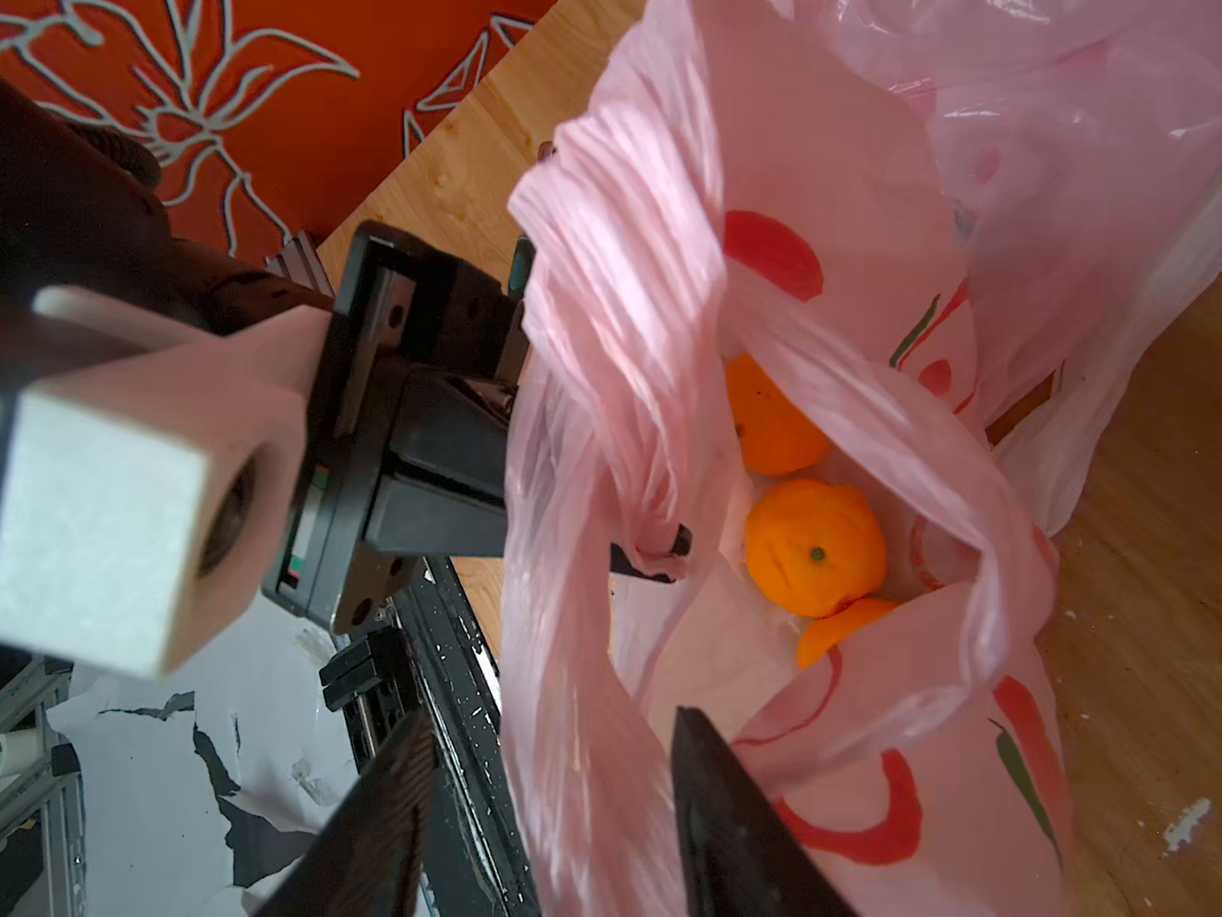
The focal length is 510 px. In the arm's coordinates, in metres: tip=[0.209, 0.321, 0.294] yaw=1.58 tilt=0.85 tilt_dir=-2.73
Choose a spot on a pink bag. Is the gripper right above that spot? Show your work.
Pink bag: pixel (1100, 103)
Where the gripper would land: (726, 653)
Offset right in the image ≈ 0.234 m
Offset up in the image ≈ 0.284 m
Image right, in the arm's axes = (cos(yaw), sin(yaw)) = (cos(1.58), sin(1.58)) = (-0.009, 1.000)
Image up, in the arm's axes = (-sin(yaw), cos(yaw)) = (-1.000, -0.009)
Move = offset right * image right + offset up * image up = 0.234 * (-0.009, 1.000) + 0.284 * (-1.000, -0.009) = (-0.286, 0.231) m
Target = tip + move = (0.209, 0.321) + (-0.286, 0.231) = (-0.077, 0.552) m
Length of the move = sqrt((-0.286)^2 + 0.231^2) = 0.368 m
Lined up (within 0.02 m)? 0.368 >= 0.02, so no
